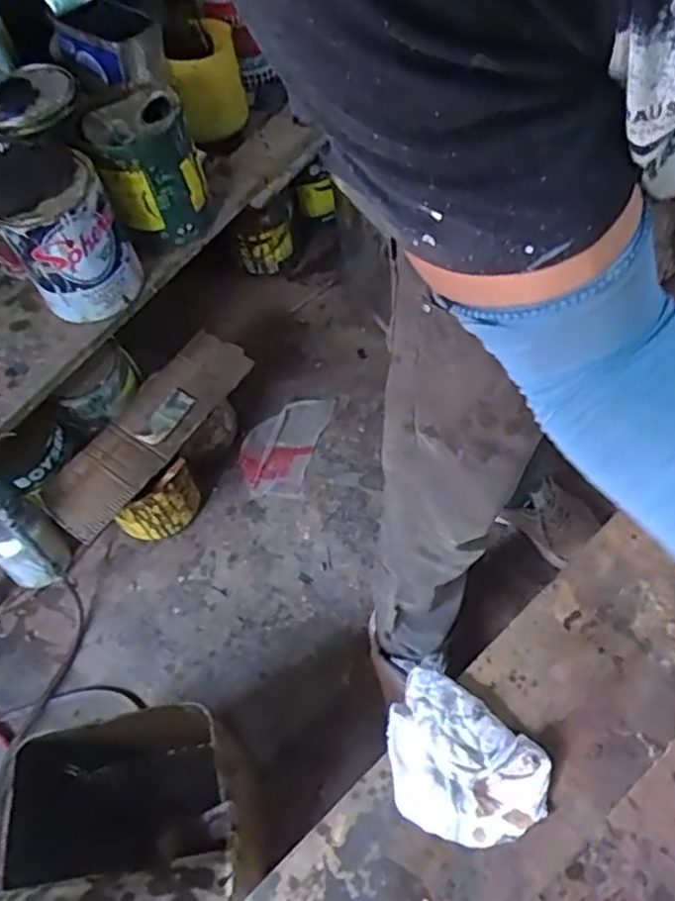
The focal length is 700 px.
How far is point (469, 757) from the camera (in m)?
0.651
